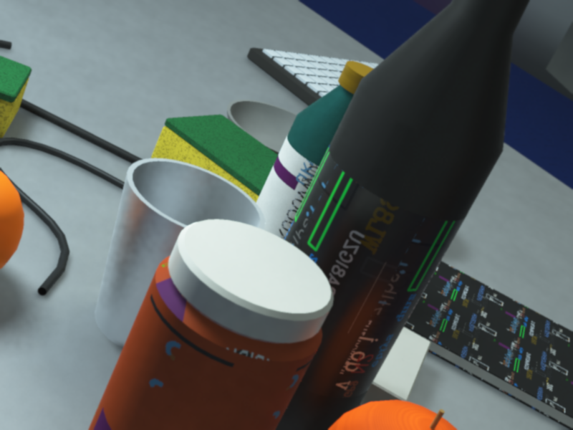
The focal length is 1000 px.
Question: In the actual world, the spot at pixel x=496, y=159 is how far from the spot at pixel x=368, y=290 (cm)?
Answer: It's about 8.6 cm.

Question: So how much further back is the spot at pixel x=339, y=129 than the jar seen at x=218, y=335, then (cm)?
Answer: My estimate is 9.9 cm.

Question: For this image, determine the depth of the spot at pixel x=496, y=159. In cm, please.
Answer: I'd say 46.8 cm.

